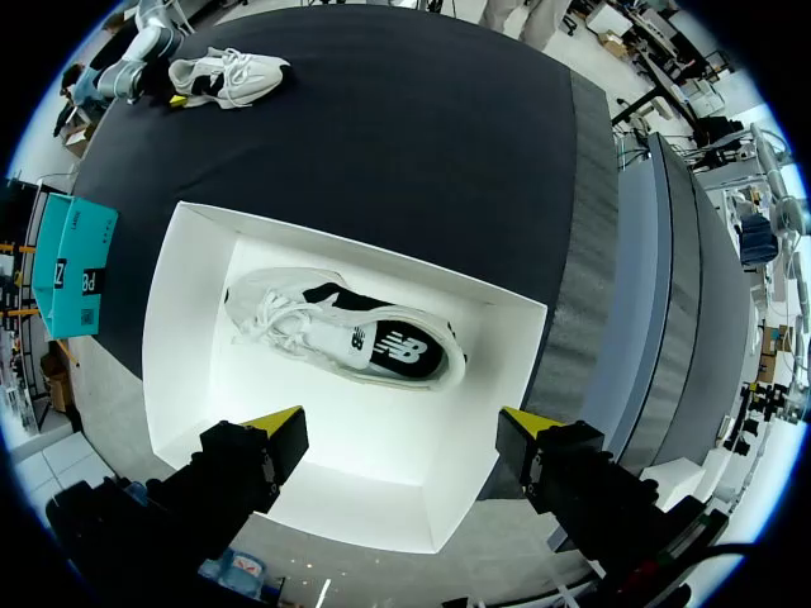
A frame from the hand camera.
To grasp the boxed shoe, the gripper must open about 86 mm.
